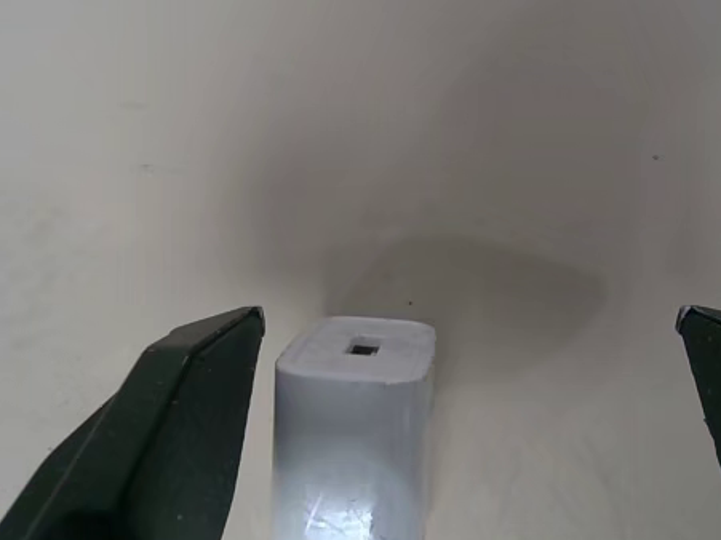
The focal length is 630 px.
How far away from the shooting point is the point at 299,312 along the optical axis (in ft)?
0.430

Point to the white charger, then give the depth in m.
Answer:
[350,497], 0.097 m

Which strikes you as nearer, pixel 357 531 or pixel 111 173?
pixel 357 531

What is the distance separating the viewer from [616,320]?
12.1 cm

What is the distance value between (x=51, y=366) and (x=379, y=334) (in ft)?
0.247

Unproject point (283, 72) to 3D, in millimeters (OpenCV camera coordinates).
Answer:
(-15, -39, 127)

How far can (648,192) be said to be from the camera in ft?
0.392

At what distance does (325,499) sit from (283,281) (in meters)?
0.048

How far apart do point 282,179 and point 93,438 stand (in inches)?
2.91

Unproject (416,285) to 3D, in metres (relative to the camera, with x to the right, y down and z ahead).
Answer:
(0.011, 0.003, 0.128)

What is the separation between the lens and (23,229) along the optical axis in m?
0.138

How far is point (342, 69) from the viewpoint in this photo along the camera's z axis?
0.411ft

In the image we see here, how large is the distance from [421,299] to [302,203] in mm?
31

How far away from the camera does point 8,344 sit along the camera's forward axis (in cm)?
14.0

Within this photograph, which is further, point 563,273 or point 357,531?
point 563,273

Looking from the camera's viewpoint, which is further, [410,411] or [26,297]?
[26,297]

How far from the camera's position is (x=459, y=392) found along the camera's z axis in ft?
0.422

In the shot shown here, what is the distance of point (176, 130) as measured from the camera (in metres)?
0.131
